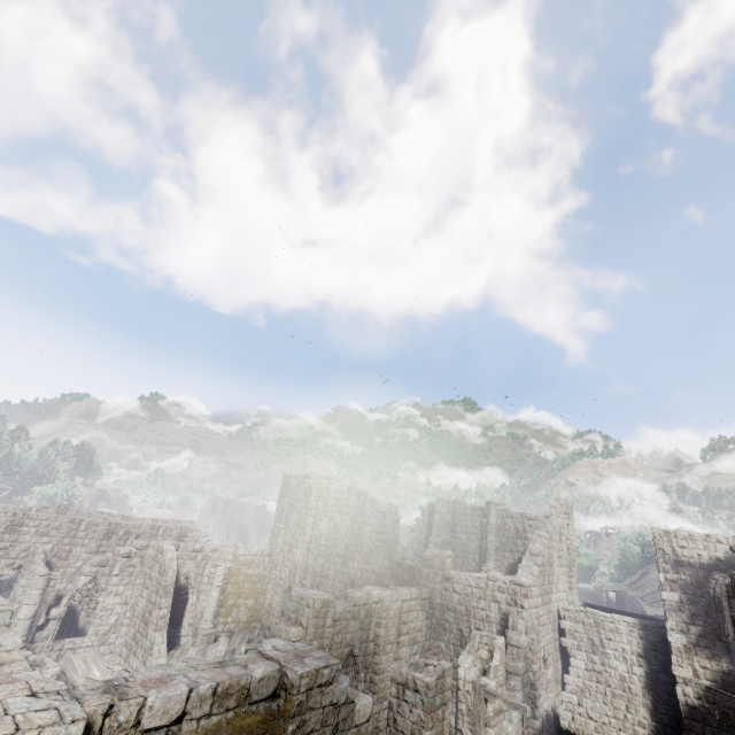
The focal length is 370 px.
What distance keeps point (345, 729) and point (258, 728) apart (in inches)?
103

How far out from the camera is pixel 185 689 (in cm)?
565

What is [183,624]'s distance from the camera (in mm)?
23609

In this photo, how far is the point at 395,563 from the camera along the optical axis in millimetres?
23062

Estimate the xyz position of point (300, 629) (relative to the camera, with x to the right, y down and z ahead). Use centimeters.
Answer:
(-244, 952, 1333)

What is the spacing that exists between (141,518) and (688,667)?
40.1 metres

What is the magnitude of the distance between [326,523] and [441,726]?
17.7 meters

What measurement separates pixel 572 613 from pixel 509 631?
21.3 feet

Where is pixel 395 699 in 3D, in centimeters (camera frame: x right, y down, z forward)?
(81, 955, 1055)

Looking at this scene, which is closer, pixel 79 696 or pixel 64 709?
pixel 64 709

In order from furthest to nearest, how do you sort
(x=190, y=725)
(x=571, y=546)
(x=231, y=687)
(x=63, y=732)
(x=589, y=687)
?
(x=571, y=546) > (x=589, y=687) > (x=231, y=687) > (x=190, y=725) > (x=63, y=732)

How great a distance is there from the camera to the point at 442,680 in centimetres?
1068

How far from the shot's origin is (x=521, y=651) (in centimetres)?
1673

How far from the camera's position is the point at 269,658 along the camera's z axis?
24.1 feet

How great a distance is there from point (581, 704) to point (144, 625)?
23.8 metres

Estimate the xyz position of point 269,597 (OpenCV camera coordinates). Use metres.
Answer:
(-7.51, 17.61, 28.11)

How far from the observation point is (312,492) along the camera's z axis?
29766 millimetres

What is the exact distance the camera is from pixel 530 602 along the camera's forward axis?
18.3 metres

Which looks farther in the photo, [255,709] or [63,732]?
[255,709]

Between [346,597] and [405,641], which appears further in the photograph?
[405,641]

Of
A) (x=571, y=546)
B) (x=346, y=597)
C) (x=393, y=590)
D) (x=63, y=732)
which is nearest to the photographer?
(x=63, y=732)

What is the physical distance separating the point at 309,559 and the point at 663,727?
20843mm

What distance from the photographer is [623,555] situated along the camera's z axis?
5553 centimetres
